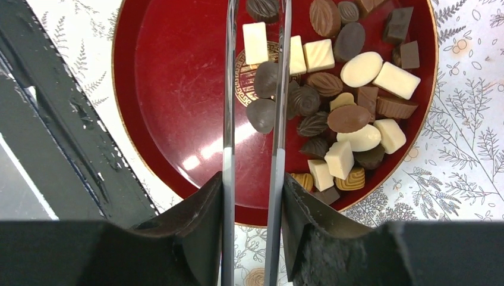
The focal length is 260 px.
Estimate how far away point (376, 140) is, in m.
0.239
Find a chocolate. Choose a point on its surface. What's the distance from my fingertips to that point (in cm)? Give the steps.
Where the fingertips would meet: pixel (253, 177), depth ≈ 14.9 cm
Chocolate: pixel (324, 12), depth ≈ 22.6 cm
Ahead = object depth - fingertip depth = 22.6 - 14.9 = 7.7 cm
Right of the fingertips ≈ 6.3 cm
Down from the fingertips ≈ -13.7 cm
Total distance = sqrt(ahead^2 + right^2 + down^2) = sqrt(7.7^2 + 6.3^2 + (-13.7)^2) = 16.9 cm
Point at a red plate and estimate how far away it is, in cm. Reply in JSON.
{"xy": [170, 34], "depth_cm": 26.3}
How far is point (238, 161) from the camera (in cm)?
27.9
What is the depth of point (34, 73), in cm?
28.9
